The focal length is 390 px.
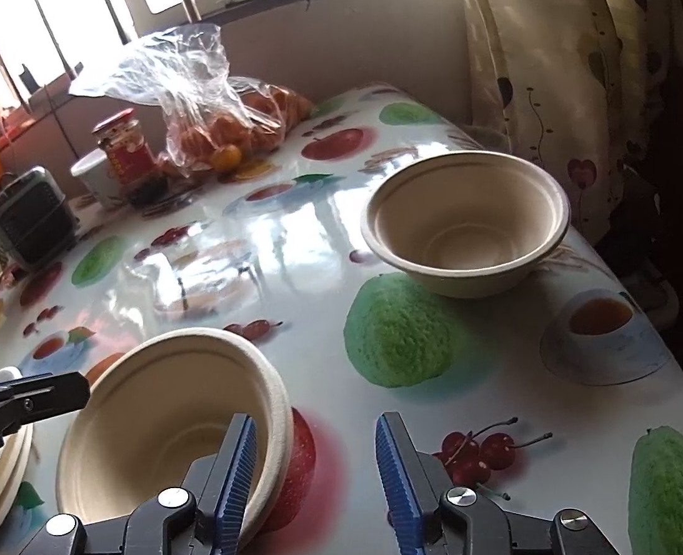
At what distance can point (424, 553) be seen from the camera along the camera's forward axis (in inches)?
2.45

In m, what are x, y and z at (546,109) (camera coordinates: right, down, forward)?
(0.274, -0.230, 0.428)

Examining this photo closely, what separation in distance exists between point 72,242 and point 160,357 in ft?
1.412

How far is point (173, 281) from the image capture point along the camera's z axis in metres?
0.326

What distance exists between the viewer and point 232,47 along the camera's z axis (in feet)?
1.930

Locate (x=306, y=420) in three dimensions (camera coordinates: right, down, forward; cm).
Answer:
(-1.9, 7.7, 19.9)

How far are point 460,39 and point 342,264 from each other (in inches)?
24.00

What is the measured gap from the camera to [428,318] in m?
0.232

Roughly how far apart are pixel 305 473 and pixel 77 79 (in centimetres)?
61.8

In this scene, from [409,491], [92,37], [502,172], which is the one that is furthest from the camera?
[92,37]

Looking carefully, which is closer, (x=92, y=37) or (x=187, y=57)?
(x=187, y=57)

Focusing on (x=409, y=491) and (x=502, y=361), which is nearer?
(x=409, y=491)

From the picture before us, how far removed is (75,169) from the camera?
47.3 cm

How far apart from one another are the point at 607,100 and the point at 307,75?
50.0cm

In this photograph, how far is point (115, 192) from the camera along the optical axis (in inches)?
19.89

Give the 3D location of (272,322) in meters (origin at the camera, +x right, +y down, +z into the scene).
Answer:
(-0.047, 0.031, 0.260)

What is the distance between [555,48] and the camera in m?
0.373

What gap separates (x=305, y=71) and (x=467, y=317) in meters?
0.590

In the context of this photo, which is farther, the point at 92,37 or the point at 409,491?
the point at 92,37

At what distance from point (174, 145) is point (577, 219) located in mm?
585

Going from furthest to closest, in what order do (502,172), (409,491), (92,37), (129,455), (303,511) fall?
(92,37) → (502,172) → (129,455) → (303,511) → (409,491)

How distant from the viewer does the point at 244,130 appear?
1.529ft

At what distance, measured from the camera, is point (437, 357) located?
0.210m
